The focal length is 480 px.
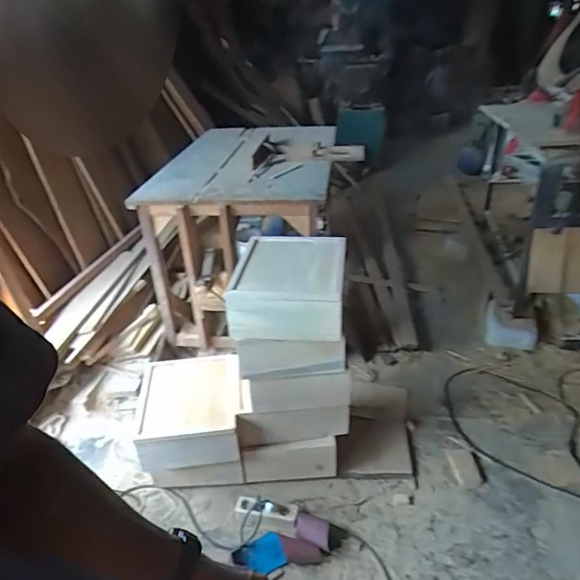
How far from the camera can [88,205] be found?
233.9 cm

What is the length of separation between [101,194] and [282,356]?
1.52 metres

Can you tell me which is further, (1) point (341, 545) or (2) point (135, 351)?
(2) point (135, 351)

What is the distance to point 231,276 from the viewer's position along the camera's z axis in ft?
5.94

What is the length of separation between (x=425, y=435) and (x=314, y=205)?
2.901ft

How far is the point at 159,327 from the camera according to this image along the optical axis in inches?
79.84

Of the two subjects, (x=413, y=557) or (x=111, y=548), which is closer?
(x=111, y=548)

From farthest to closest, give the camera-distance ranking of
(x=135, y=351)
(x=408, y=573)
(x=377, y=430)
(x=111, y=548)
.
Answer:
(x=135, y=351), (x=377, y=430), (x=408, y=573), (x=111, y=548)

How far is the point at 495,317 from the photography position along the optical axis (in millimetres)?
2076

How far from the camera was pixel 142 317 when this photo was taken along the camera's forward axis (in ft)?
6.65

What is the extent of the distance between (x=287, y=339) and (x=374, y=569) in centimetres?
67.8

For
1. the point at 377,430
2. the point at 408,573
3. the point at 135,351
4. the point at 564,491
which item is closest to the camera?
the point at 408,573

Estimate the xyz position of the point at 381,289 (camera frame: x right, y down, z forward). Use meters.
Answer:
(0.459, -0.002, 2.428)

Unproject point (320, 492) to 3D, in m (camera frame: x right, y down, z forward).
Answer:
(0.096, 0.642, 1.528)

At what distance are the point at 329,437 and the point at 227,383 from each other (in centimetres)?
38.3

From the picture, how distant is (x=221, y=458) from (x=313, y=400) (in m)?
0.32

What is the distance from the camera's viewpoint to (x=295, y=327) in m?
1.26

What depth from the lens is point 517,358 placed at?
6.311 feet

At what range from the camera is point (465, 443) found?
1.64m

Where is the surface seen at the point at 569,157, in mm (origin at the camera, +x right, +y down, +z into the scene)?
(973, -462, 1678)

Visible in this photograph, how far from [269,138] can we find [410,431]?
136.7cm

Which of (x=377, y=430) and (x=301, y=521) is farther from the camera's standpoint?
(x=377, y=430)

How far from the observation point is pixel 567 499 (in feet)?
4.76
